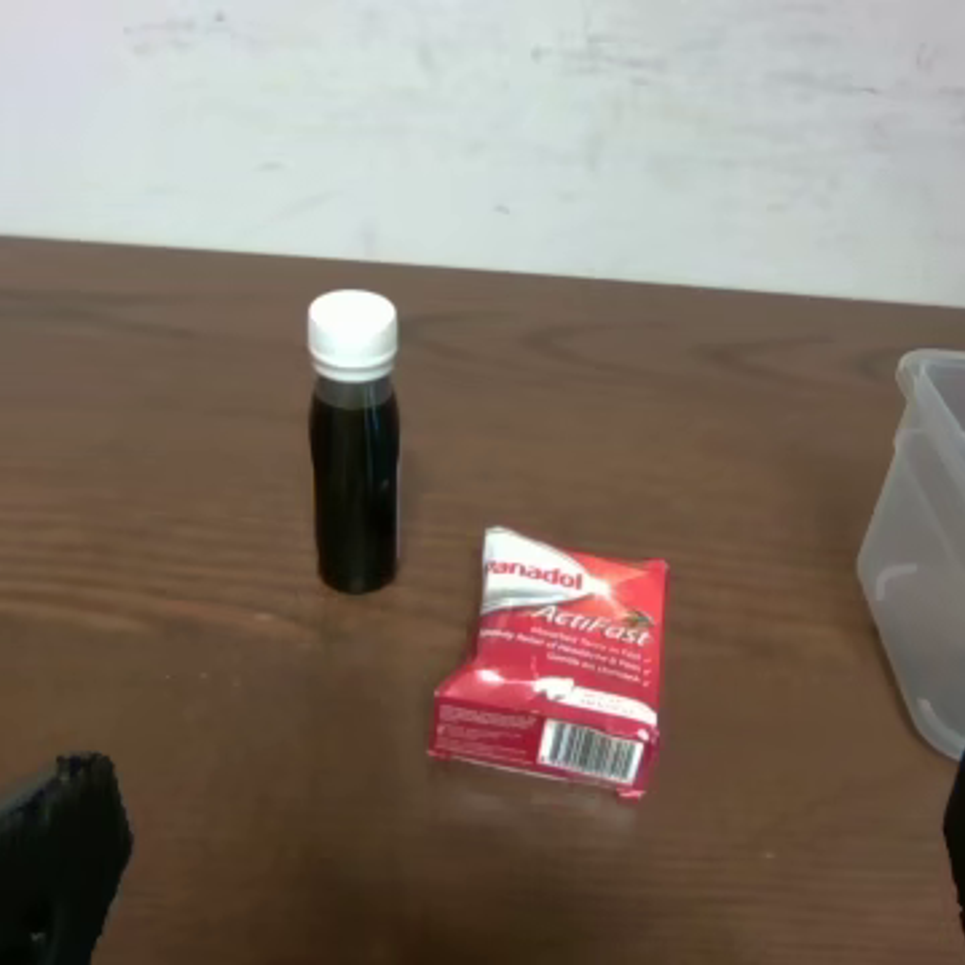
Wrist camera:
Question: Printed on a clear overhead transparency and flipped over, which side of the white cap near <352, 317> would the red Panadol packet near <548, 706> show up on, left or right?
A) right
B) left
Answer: B

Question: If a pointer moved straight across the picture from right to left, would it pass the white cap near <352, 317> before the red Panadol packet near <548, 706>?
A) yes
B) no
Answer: B

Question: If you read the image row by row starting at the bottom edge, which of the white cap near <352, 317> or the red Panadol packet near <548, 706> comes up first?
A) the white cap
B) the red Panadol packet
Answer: B

